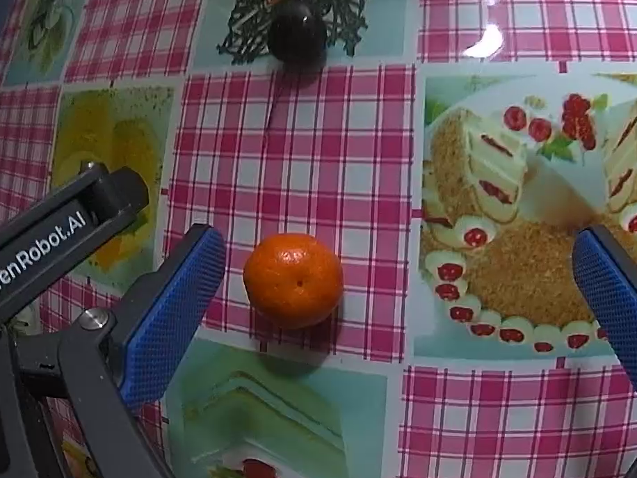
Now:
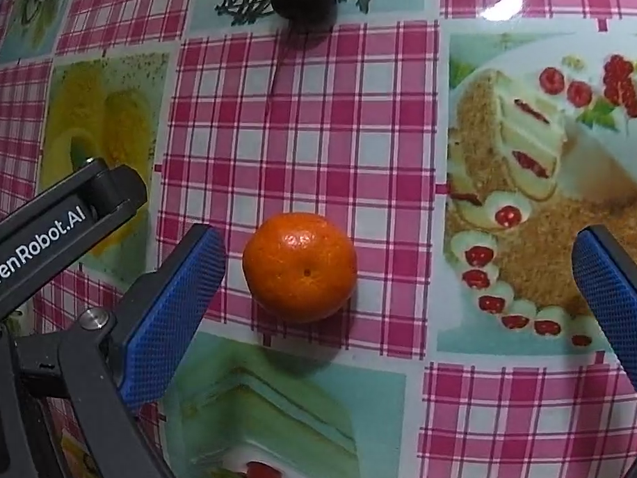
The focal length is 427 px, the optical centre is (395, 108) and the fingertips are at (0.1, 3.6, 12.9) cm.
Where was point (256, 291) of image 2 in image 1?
[255, 300]
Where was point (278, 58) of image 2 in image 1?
[274, 95]
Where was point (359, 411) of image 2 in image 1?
[346, 410]
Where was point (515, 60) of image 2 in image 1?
[483, 100]
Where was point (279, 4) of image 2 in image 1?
[275, 47]
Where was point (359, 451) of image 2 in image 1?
[346, 447]
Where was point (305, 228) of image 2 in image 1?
[298, 246]
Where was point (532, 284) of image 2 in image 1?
[497, 296]
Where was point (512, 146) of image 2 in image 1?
[479, 176]
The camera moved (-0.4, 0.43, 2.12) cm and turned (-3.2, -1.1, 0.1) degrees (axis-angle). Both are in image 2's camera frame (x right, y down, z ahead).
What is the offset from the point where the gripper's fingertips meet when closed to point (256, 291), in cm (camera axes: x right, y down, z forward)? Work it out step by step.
In image 1: (255, 300)
Lens distortion: too large to triangulate
Depth by eye ≈ 11.8 cm
Right of the camera ≈ -4.3 cm
Down from the camera ≈ 5.7 cm
Offset = (right, down, depth) − fingertips = (-4.3, 5.7, 11.8) − (0.1, 3.6, 12.9) = (-4.4, 2.1, -1.1) cm
Between the fingers? maybe
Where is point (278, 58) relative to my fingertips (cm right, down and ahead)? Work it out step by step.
In image 1: (274, 95)
Lens distortion: too large to triangulate
Depth by eye ≈ 16.7 cm
Right of the camera = (x − centre x) × depth / focal length = (278 − 395) × 16.7 / 427 = -4.6 cm
Down from the camera = (y − centre y) × depth / focal length = (58 − 108) × 16.7 / 427 = -2.0 cm
Offset = (right, down, depth) − fingertips = (-4.6, -2.0, 16.7) − (0.1, 3.6, 12.9) = (-4.7, -5.6, 3.8) cm
Between the fingers? no
